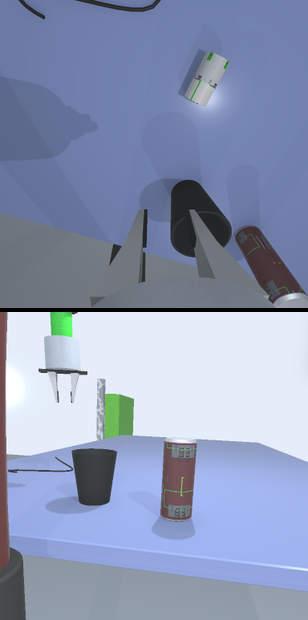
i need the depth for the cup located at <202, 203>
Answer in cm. 26.1 cm
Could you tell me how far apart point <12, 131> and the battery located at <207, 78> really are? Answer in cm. 29.3 cm
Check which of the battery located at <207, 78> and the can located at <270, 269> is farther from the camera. The can
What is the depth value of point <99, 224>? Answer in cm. 37.0 cm
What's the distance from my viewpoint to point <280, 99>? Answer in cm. 28.9 cm
